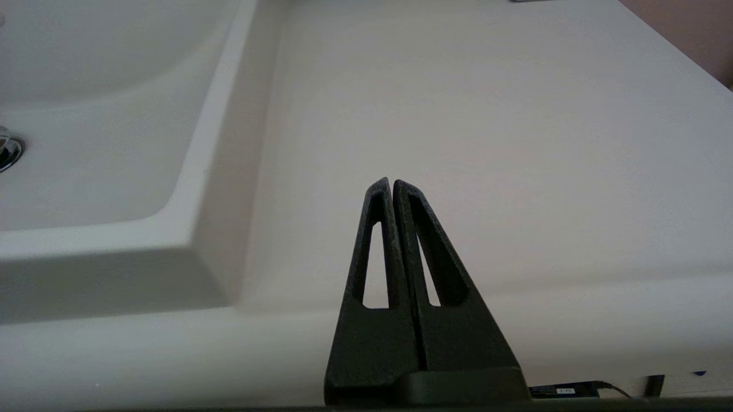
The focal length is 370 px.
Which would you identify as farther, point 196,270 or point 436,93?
point 436,93

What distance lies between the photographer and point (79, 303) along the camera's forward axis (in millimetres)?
175

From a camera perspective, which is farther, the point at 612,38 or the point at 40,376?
the point at 612,38

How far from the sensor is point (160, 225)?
0.516 ft

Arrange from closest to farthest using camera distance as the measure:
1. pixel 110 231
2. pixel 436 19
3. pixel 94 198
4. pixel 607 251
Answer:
pixel 110 231
pixel 607 251
pixel 94 198
pixel 436 19

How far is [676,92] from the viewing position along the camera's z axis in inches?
11.38

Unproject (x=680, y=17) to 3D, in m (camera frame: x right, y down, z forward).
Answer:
(0.456, -0.278, 0.534)

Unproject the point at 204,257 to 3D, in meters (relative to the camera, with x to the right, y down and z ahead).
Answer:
(-0.073, 0.022, 0.162)

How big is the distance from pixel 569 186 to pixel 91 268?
26.6 centimetres

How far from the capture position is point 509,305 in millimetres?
180

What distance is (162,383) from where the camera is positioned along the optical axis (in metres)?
0.171

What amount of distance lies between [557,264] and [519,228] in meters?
0.029

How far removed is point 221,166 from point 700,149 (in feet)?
1.024

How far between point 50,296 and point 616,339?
0.869 ft

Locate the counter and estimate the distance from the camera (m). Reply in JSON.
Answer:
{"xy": [515, 143], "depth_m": 0.265}

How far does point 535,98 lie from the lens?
29.4cm

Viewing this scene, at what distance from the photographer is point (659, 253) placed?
0.675ft

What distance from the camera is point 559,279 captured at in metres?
0.201
